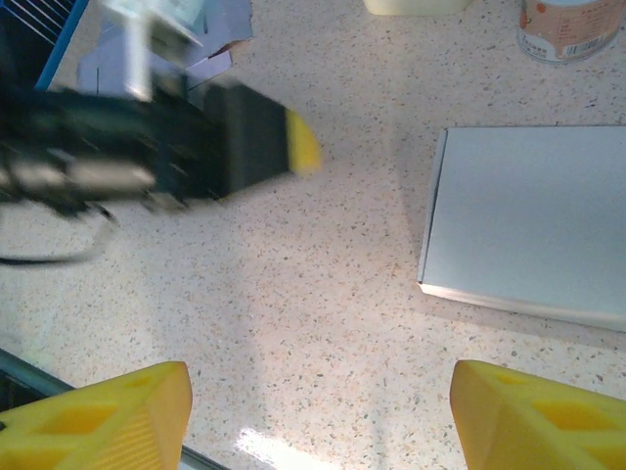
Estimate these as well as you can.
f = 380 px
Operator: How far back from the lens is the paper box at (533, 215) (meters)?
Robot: 0.263 m.
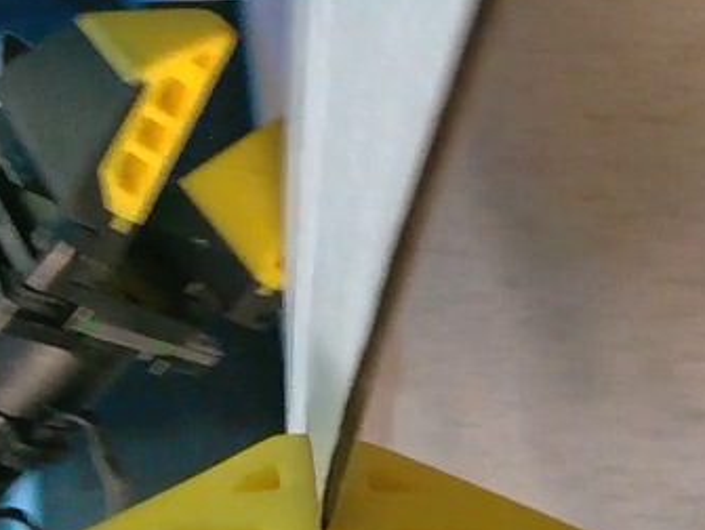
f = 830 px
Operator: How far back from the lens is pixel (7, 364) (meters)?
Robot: 0.242 m.
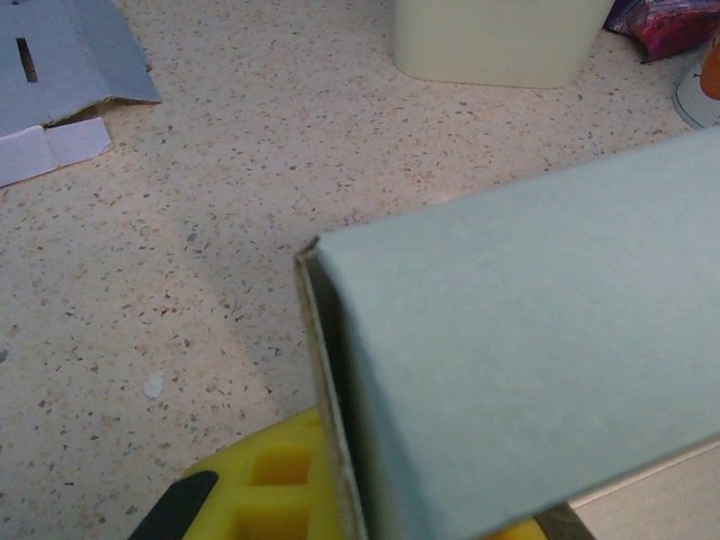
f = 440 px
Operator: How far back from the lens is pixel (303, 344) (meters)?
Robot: 0.172 m.
